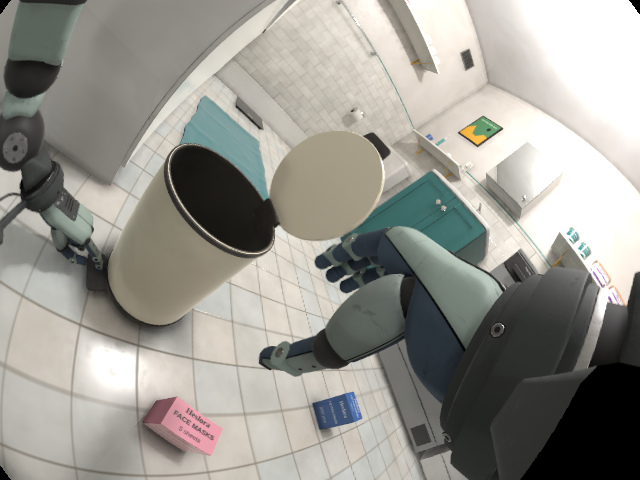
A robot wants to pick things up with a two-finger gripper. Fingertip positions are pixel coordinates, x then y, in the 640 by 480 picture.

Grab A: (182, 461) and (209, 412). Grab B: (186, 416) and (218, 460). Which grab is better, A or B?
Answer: A

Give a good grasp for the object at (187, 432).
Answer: [[184, 459], [187, 397]]

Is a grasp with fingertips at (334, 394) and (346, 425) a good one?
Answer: Yes

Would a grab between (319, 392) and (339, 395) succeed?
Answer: No

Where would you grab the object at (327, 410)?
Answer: [[337, 394], [345, 426]]

